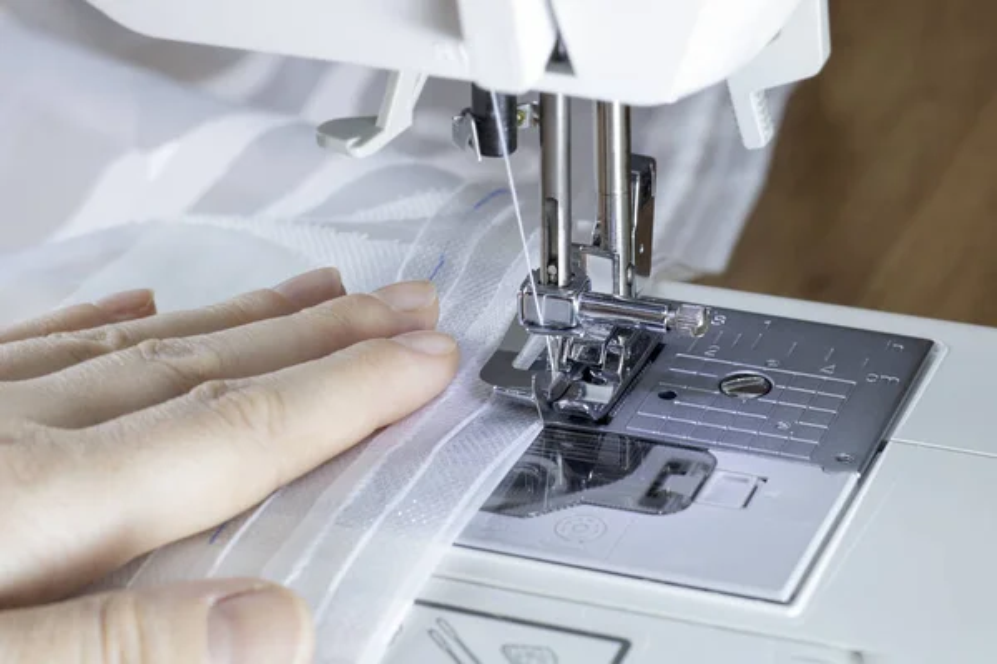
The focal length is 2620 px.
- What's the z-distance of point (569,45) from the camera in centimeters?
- 50.0 centimeters
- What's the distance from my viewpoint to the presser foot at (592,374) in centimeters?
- 56.9 centimeters
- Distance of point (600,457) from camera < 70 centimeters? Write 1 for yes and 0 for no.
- 1
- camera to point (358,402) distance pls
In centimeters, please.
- 54.4 centimeters
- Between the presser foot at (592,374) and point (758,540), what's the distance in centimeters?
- 6.3 centimeters
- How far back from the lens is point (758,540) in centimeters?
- 52.5 centimeters
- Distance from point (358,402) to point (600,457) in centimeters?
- 5.2 centimeters
